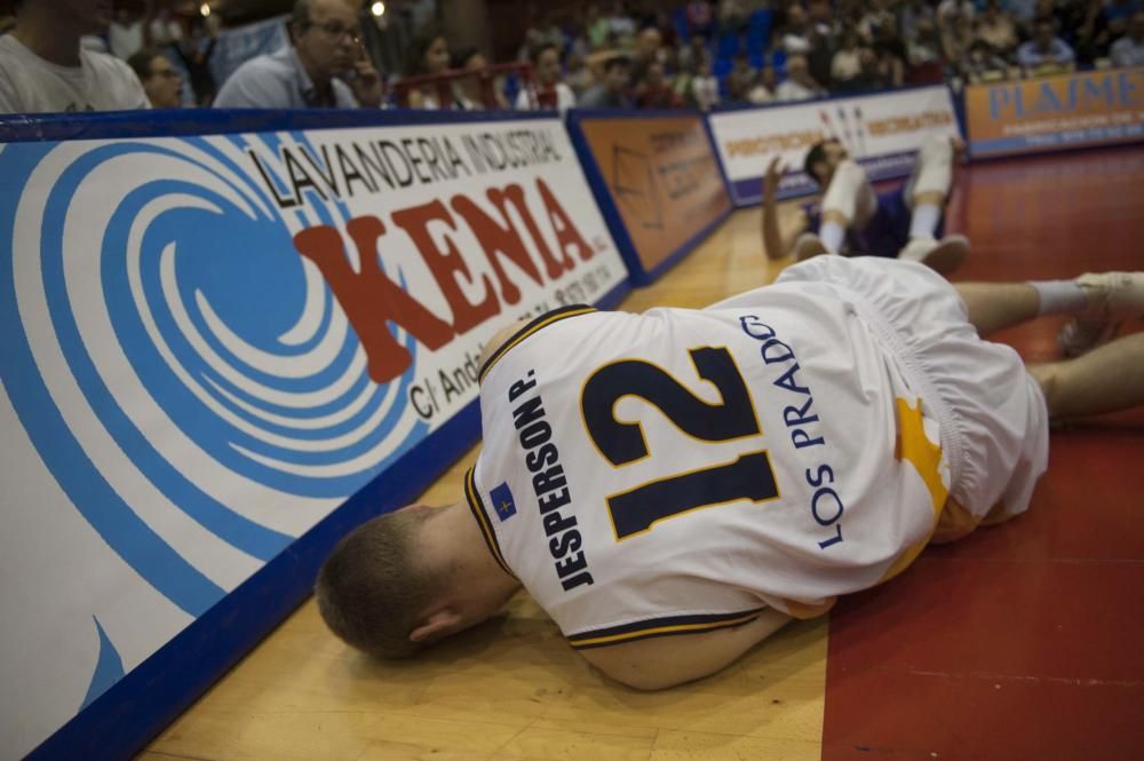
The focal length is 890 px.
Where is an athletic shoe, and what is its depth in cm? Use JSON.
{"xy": [937, 252], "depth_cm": 235.8}
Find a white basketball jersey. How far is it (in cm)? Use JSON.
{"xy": [702, 462], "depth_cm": 110.2}
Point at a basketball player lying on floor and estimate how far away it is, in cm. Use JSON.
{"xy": [871, 211], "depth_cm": 278.5}
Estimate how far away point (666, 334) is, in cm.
118.5
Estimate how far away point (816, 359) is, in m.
1.175
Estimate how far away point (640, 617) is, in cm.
106.5
